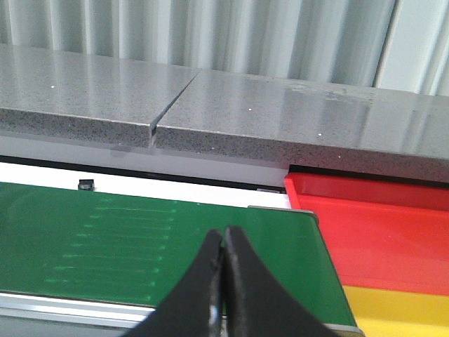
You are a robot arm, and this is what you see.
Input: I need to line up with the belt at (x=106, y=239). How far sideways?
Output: Estimate: 10.7 cm to the left.
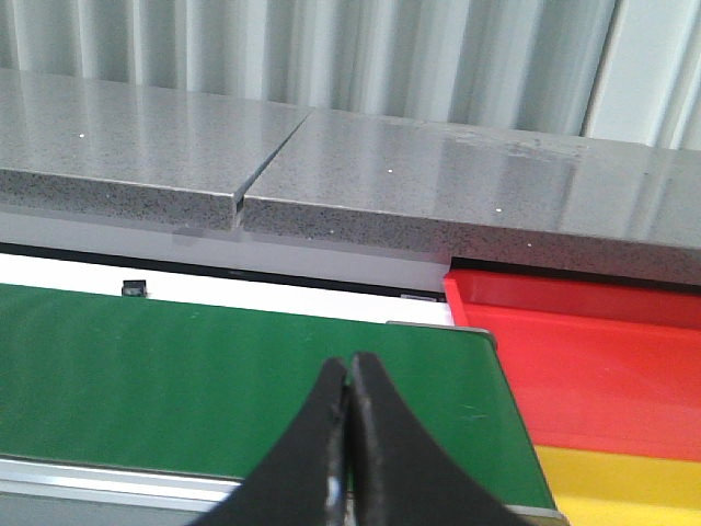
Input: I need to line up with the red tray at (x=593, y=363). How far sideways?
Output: Estimate: 21.4 cm to the right.
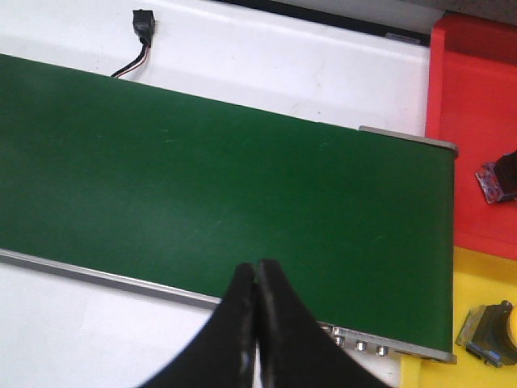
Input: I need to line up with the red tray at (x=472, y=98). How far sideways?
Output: Estimate: 21.8 cm to the right.
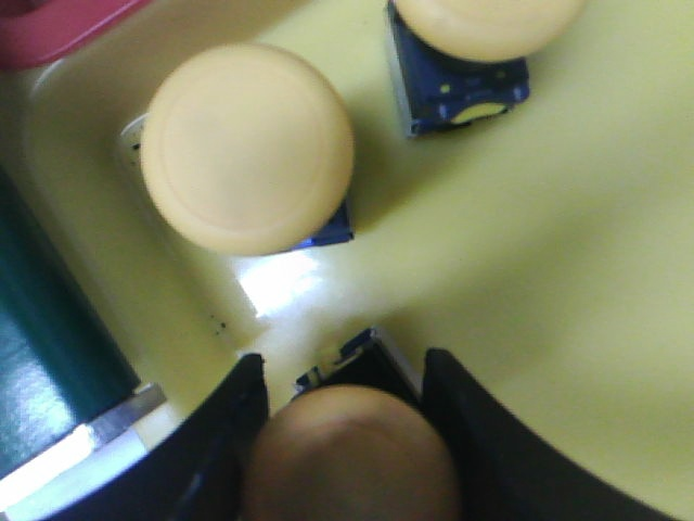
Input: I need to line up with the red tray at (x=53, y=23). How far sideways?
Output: Estimate: 8.1 cm to the left.
